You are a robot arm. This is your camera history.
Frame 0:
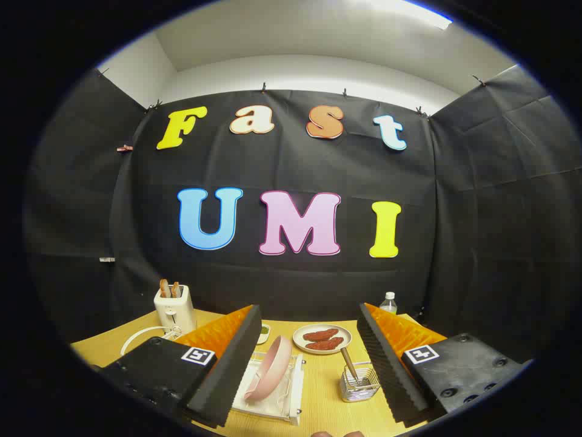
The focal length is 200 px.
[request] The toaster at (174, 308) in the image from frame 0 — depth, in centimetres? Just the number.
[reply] 49.3
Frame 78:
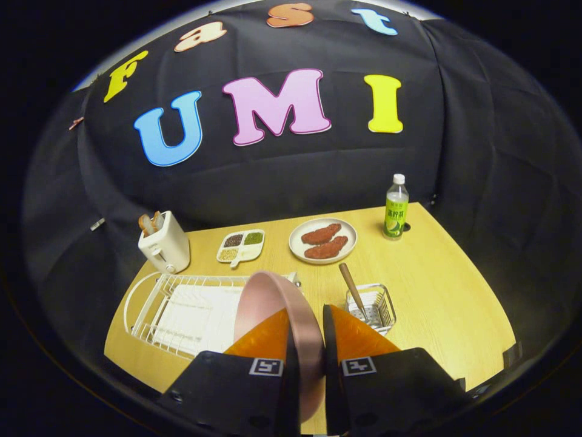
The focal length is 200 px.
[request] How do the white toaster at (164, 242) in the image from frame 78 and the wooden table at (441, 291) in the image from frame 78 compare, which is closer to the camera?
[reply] wooden table
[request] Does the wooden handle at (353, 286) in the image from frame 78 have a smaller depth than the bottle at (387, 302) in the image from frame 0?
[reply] Yes
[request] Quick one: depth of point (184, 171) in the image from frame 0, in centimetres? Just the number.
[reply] 83.1
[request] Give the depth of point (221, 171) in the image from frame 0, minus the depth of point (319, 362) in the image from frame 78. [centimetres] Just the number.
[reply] 75.7
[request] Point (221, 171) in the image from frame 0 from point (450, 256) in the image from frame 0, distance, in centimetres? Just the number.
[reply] 119.1
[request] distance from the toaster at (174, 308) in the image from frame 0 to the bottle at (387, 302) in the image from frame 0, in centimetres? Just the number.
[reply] 68.6
